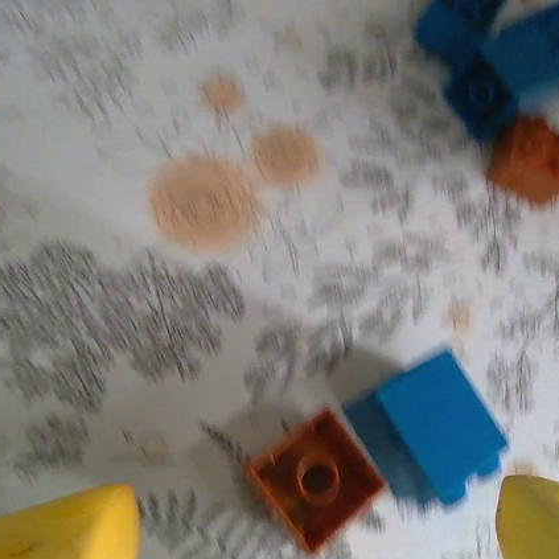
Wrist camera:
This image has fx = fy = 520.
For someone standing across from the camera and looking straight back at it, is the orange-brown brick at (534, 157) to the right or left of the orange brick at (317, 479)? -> Left
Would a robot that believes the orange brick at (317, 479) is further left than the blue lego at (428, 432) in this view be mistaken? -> No
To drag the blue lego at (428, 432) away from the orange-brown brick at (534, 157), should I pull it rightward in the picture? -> No
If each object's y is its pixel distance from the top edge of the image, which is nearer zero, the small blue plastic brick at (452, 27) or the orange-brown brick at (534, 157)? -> The small blue plastic brick
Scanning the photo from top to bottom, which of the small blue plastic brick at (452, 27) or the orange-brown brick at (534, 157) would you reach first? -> The small blue plastic brick
